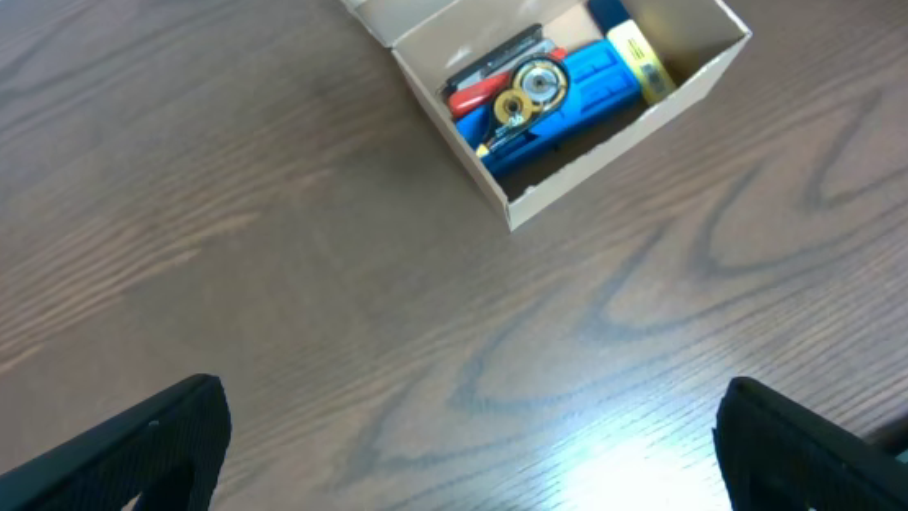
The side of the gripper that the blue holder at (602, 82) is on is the right.
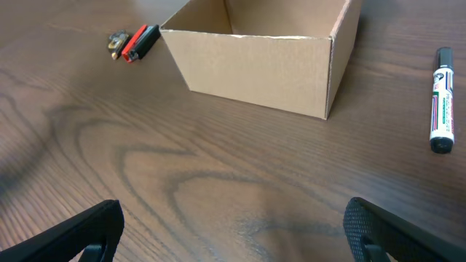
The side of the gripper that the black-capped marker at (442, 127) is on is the right.
